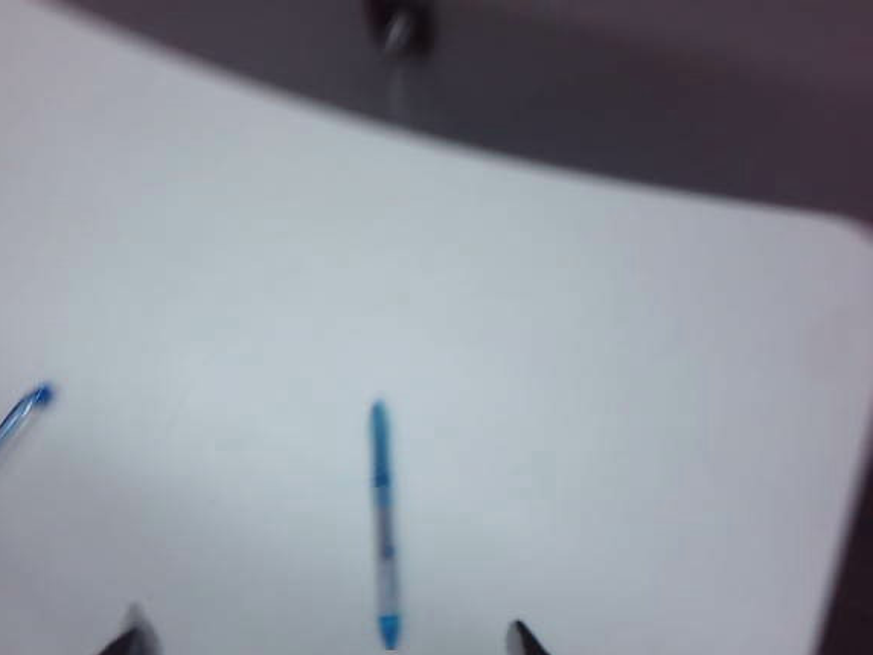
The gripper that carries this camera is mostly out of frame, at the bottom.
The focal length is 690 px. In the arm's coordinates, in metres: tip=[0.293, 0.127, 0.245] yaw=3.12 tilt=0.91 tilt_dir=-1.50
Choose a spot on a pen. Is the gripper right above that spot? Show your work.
Pen: pixel (381, 527)
Spot straight below the gripper: (445, 625)
Gap right in the image ≈ -0.035 m
Gap up in the image ≈ 0.050 m
Image right, in the arm's axes = (cos(yaw), sin(yaw)) = (cos(3.12), sin(3.12)) = (-1.000, 0.022)
Image up, in the arm's axes = (-sin(yaw), cos(yaw)) = (-0.022, -1.000)
Move = gap right × image right + gap up × image up = -0.035 × (-1.000, 0.022) + 0.050 × (-0.022, -1.000) = (0.034, -0.051) m
Goal = tip + move = (0.293, 0.127) + (0.034, -0.051) = (0.327, 0.076) m
Length of the move = √(0.034² + (-0.051)²) = 0.061 m
Lined up (within 0.02 m)? 0.061 ≥ 0.02, so no
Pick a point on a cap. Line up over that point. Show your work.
Cap: pixel (19, 421)
Spot straight below the gripper: (445, 625)
Gap right in the image ≈ -0.266 m
Gap up in the image ≈ 0.113 m
Image right, in the arm's axes = (cos(yaw), sin(yaw)) = (cos(3.12), sin(3.12)) = (-1.000, 0.022)
Image up, in the arm's axes = (-sin(yaw), cos(yaw)) = (-0.022, -1.000)
Move = gap right × image right + gap up × image up = -0.266 × (-1.000, 0.022) + 0.113 × (-0.022, -1.000) = (0.264, -0.119) m
Goal = tip + move = (0.293, 0.127) + (0.264, -0.119) = (0.557, 0.008) m
Length of the move = √(0.264² + (-0.119)²) = 0.290 m
Lined up before the move (within 0.02 m)? 0.290 ≥ 0.02, so no
